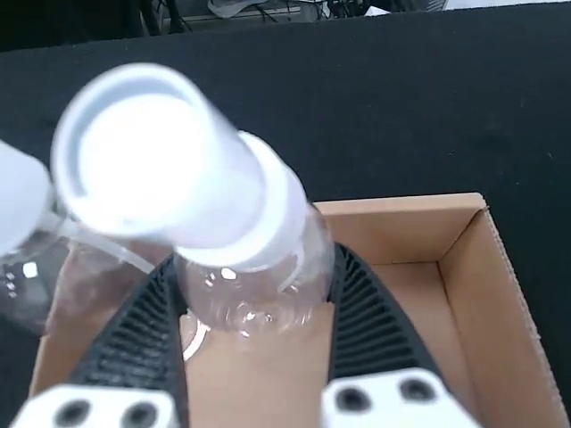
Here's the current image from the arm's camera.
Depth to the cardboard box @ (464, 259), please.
15.9 centimetres.
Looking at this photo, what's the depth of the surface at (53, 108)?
24.2 centimetres.
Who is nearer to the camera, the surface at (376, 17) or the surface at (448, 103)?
The surface at (448, 103).
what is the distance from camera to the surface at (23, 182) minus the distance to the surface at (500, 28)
-17.1 centimetres.
